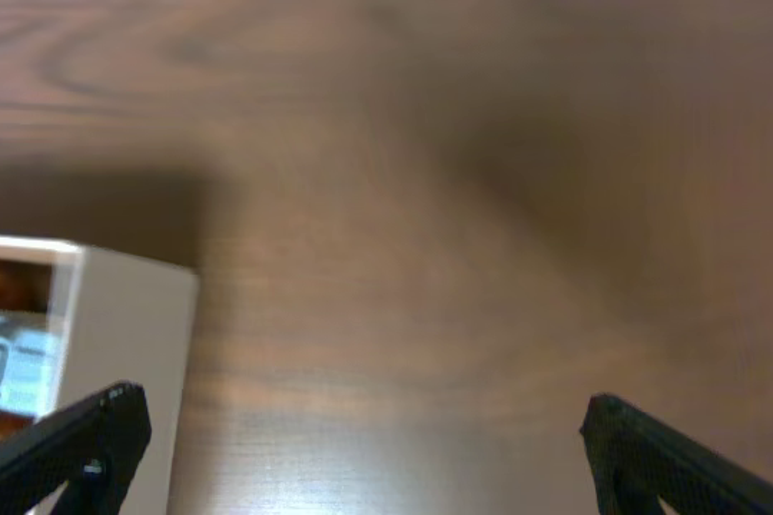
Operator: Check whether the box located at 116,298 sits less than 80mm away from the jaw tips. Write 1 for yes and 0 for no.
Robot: 0
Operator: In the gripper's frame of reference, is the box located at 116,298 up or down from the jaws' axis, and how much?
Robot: down: 33mm
